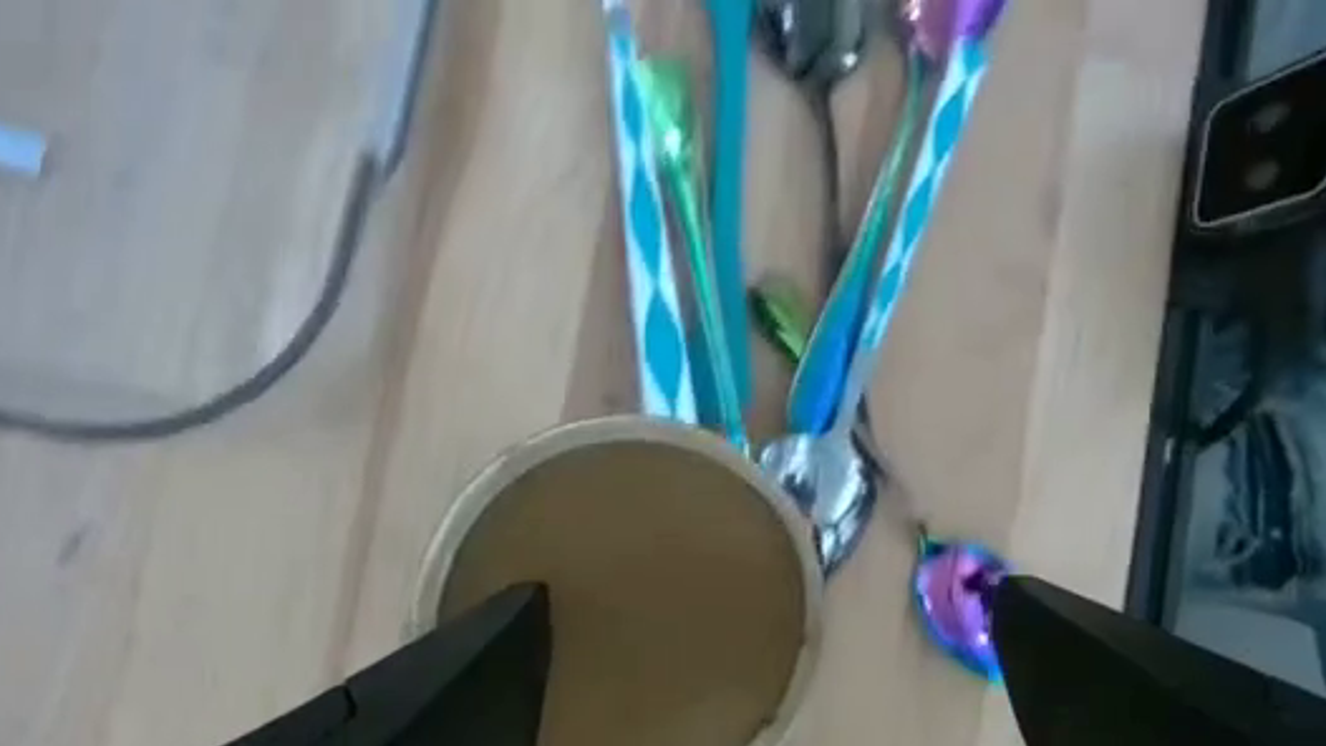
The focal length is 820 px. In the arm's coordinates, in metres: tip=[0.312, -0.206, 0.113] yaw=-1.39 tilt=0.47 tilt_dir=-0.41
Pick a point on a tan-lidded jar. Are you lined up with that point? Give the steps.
Tan-lidded jar: at (628, 618)
Spot straight below the gripper: (737, 592)
Gap right in the image: about -0.016 m
Gap up in the image: about -0.003 m
Image right, in the arm's axes = (cos(yaw), sin(yaw)) = (cos(-1.39), sin(-1.39)) = (0.180, -0.984)
Image up, in the arm's axes = (-sin(yaw), cos(yaw)) = (0.984, 0.180)
Move = gap right * image right + gap up * image up = -0.016 * (0.180, -0.984) + (-0.003) * (0.984, 0.180) = (-0.006, 0.015) m
Goal = tip + move = (0.312, -0.206) + (-0.006, 0.015) = (0.306, -0.191) m
Length of the move = sqrt((-0.006)^2 + 0.015^2) = 0.016 m
Lined up (within 0.02 m)? 0.016 < 0.02, so yes
